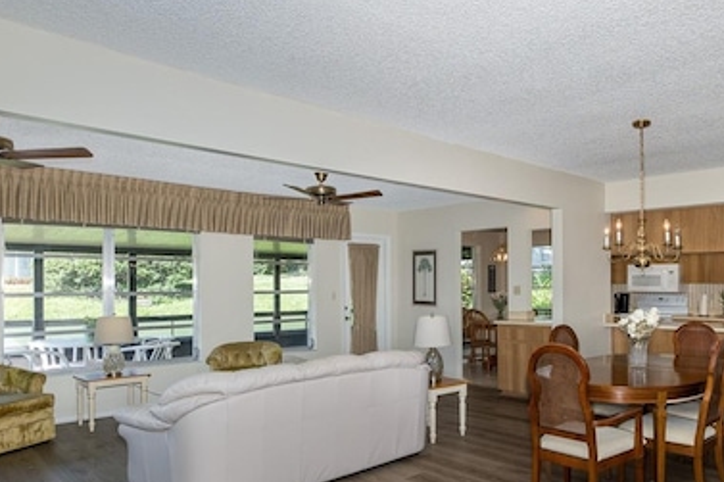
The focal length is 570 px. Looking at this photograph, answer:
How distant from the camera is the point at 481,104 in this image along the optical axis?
3675 mm

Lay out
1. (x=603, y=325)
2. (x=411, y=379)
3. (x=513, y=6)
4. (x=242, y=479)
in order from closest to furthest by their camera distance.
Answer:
(x=513, y=6)
(x=242, y=479)
(x=411, y=379)
(x=603, y=325)

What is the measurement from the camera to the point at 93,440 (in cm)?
540

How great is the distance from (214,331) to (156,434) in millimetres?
3678

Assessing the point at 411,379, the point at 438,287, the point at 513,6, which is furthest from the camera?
the point at 438,287

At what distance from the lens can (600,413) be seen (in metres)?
3.56

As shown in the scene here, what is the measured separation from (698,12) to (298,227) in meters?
5.99

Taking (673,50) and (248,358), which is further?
(248,358)

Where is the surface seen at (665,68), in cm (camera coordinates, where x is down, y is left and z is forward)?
(-93, -164, 295)

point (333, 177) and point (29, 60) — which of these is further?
point (333, 177)

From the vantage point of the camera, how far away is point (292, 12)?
8.55ft

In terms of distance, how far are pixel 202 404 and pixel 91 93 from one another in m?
1.71

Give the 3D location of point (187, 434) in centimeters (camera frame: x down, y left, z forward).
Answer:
(110, 96, 329)

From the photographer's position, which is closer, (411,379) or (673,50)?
(673,50)

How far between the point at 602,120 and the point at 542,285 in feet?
19.9

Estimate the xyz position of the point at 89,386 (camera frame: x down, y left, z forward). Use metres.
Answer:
(1.42, 2.56, 5.76)

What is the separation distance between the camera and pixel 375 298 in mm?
8912

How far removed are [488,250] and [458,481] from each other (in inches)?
287

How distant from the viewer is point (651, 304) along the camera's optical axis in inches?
266

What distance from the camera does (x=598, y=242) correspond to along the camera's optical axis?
20.2 feet

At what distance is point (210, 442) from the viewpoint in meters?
3.29

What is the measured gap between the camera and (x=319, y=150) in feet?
12.7

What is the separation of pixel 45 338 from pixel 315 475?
4212 mm
